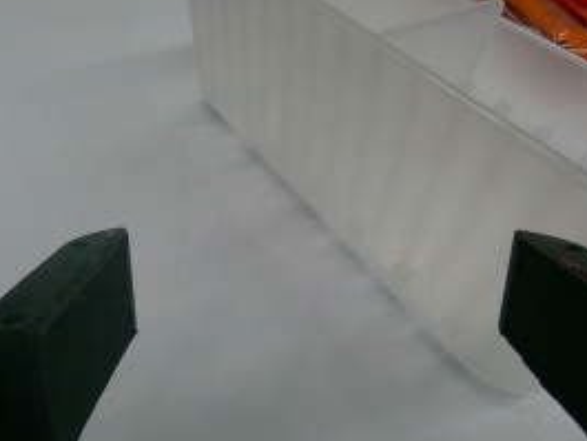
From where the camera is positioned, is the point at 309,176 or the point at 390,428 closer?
the point at 390,428

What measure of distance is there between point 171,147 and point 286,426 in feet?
0.472

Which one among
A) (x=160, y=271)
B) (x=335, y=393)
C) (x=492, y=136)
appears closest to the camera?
(x=492, y=136)

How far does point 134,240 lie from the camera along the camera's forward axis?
0.194 m

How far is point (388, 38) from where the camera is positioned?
207 mm

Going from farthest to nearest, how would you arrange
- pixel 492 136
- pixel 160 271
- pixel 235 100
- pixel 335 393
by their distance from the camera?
pixel 235 100, pixel 160 271, pixel 335 393, pixel 492 136

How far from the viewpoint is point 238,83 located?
0.699 ft

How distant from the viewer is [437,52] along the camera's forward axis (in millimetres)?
234

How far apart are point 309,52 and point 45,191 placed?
130 mm

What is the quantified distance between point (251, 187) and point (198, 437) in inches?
4.44

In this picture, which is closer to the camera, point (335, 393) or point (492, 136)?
point (492, 136)

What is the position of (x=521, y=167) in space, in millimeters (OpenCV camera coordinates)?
(54, -13, 116)

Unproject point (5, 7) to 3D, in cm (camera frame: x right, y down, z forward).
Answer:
(-19.2, -14.2, 31.1)

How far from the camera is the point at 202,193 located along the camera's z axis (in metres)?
0.216

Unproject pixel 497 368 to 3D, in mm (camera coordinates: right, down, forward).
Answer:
(67, 49, 159)

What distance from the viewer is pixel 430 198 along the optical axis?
0.145 meters

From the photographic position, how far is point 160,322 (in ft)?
0.559

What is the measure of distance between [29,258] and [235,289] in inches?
3.21

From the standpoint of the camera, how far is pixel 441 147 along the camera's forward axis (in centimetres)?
13.3

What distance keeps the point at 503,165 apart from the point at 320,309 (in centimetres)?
8.8

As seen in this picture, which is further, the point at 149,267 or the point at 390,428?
the point at 149,267

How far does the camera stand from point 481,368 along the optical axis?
6.45 inches

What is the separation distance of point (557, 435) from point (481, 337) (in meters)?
0.043
